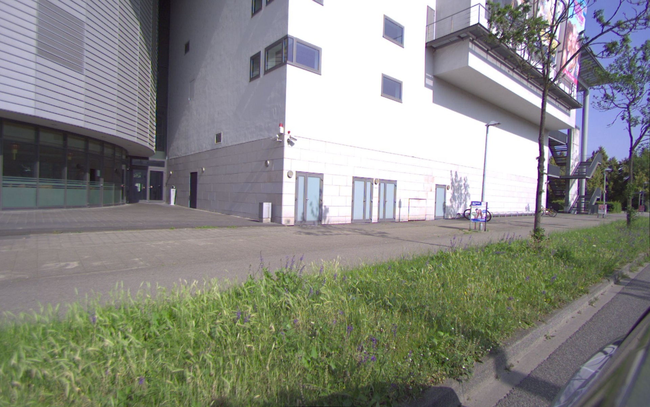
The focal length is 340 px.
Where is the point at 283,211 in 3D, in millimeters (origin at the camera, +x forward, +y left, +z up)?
(13561, 1508, -469)

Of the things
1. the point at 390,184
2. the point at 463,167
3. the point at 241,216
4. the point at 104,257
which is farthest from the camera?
the point at 463,167

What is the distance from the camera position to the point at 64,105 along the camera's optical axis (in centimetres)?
1288

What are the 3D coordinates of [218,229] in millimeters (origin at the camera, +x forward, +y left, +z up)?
(11109, 3363, -931)

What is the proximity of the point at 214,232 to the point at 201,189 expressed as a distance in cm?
1076

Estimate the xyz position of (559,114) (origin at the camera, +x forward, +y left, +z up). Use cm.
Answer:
(2905, -2066, 704)

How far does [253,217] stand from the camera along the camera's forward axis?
15306mm

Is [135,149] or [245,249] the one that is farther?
[135,149]

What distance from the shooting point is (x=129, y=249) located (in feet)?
23.8

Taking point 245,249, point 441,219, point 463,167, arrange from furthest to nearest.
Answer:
point 463,167, point 441,219, point 245,249

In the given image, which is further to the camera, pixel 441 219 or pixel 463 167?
pixel 463 167

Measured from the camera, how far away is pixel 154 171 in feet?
90.6

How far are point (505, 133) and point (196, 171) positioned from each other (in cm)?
2377

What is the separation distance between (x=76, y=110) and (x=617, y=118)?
80.3 ft

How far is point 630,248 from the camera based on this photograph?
872 centimetres

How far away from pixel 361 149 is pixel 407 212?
4919 millimetres

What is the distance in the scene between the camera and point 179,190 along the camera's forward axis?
23305 millimetres

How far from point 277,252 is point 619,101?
61.3 ft

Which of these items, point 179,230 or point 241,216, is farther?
point 241,216

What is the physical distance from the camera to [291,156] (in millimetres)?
13704

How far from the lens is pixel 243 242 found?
8759mm

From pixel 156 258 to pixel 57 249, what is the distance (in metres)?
2.24

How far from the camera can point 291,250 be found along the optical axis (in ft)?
26.2
